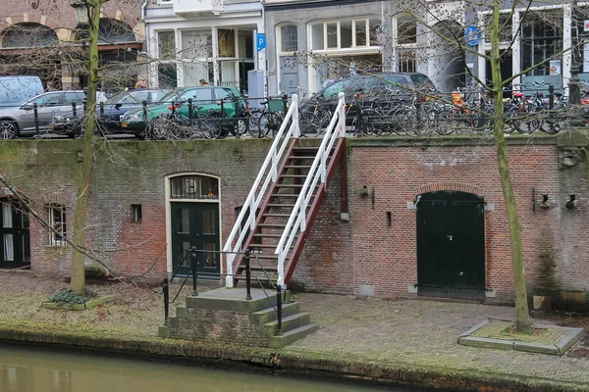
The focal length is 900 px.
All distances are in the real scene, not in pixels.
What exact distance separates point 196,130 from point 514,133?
7119 millimetres

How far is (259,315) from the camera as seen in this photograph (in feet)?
49.2

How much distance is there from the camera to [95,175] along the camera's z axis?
2141 cm

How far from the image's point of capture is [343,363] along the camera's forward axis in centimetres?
1400

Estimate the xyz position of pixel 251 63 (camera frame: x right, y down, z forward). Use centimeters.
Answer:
(-154, -478, 3244)

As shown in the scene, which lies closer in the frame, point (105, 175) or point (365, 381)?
point (365, 381)

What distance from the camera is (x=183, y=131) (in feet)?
66.7

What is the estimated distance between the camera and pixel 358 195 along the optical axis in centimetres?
1859

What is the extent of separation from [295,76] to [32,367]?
16.8m

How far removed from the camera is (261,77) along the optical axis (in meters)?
29.1

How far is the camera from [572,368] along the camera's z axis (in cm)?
1311

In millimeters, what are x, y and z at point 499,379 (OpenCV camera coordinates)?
(2909, 2616, 12820)

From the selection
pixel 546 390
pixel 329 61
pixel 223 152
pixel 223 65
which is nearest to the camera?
pixel 546 390

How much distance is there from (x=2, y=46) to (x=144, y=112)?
15.6 m

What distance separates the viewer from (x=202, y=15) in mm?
31250

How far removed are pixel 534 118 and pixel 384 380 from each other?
16.7ft

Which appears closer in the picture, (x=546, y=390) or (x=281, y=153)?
(x=546, y=390)

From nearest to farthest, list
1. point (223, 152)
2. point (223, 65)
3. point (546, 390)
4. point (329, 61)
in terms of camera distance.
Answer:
point (546, 390) < point (329, 61) < point (223, 152) < point (223, 65)

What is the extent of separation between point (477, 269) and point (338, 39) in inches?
553

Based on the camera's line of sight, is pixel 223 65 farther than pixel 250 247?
Yes

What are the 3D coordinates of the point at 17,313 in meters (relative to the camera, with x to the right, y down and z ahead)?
(-5.60, 2.37, 18.20)

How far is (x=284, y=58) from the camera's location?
30266 millimetres

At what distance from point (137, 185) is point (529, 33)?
1226 cm
